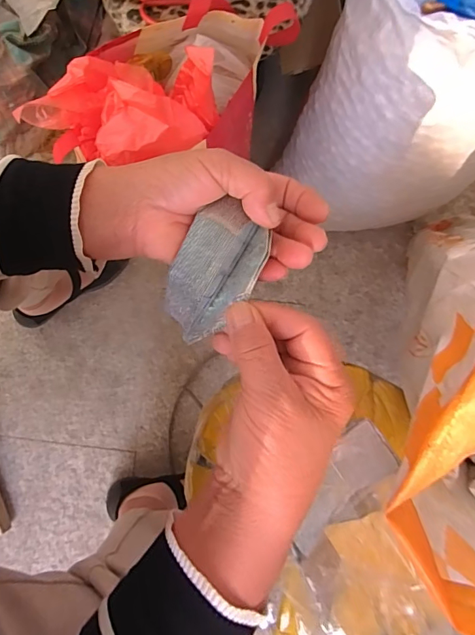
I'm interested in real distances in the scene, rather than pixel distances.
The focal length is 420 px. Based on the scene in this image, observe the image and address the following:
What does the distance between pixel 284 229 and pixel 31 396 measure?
2.178 ft

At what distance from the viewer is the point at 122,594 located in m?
0.29

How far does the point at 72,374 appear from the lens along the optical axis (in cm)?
77.9

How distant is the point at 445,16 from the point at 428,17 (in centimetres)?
1.6

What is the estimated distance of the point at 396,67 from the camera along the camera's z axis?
49.9 centimetres

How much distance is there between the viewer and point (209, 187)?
0.25 m

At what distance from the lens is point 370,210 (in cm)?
71.1

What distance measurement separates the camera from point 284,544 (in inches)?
10.21

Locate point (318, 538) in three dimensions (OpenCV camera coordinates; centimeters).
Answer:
(5.6, 17.6, 41.9)

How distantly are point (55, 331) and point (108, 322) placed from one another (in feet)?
0.34

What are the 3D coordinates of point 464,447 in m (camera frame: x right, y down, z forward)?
(0.147, 0.081, 0.357)

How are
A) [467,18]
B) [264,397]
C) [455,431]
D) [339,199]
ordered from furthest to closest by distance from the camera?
[339,199], [467,18], [455,431], [264,397]

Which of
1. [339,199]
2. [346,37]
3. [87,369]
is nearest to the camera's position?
[346,37]

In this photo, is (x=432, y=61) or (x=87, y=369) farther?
(x=87, y=369)

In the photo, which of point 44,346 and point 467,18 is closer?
point 467,18

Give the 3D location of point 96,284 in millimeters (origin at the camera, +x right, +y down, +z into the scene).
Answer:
(-285, -72, 795)

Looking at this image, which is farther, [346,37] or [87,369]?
[87,369]

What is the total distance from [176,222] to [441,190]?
535 mm

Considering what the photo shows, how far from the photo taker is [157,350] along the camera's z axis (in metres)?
0.81

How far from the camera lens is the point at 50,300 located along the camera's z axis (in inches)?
26.68

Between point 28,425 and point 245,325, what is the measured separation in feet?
2.19

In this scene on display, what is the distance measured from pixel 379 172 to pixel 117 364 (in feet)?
1.79

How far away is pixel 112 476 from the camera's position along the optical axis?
78.8cm
